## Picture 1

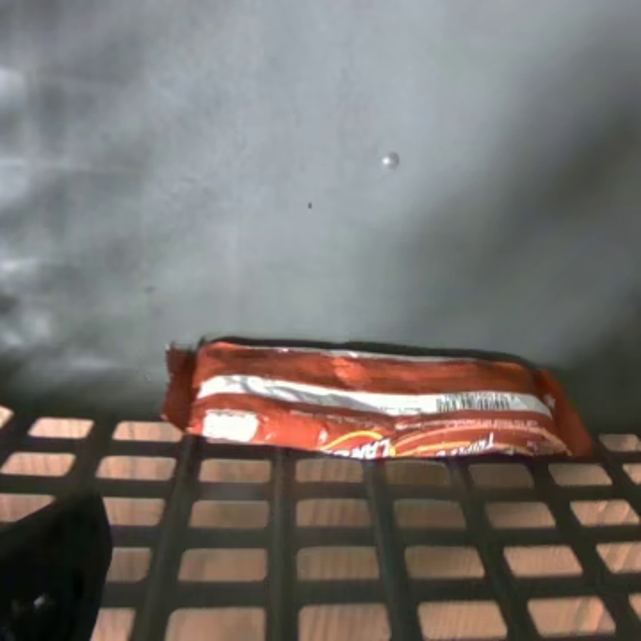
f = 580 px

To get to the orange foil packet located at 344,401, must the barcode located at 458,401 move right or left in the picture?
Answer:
left
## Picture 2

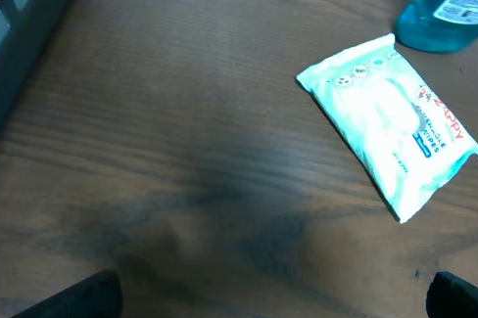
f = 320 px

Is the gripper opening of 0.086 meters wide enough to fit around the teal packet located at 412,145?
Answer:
Yes.
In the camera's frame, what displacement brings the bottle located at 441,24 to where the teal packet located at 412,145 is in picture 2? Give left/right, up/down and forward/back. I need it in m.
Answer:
0.053 left, 0.108 down, 0.063 back
